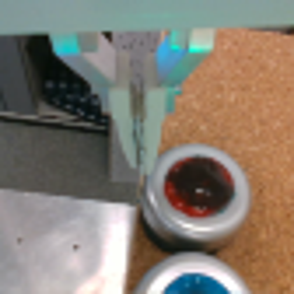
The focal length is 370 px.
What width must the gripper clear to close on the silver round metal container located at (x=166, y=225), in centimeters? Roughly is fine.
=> 6 centimeters
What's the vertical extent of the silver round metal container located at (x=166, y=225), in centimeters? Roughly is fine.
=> 4 centimeters
